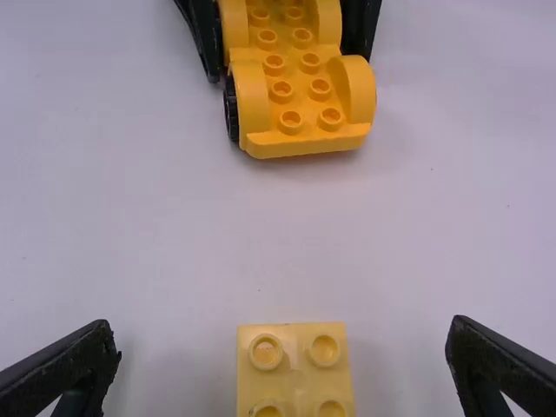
**Sideways, where's the pale yellow block compared to the fingertips? Write numbers in words.**
right: four millimetres

